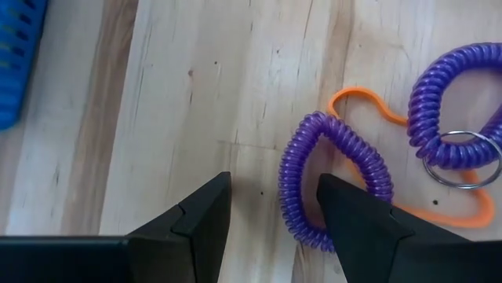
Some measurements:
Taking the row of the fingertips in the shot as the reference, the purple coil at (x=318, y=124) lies above it.
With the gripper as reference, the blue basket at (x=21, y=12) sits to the left.
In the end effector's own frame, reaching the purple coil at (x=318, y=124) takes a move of 1 centimeter right, 3 centimeters up and 0 centimeters back.
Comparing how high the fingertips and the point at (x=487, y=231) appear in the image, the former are higher.
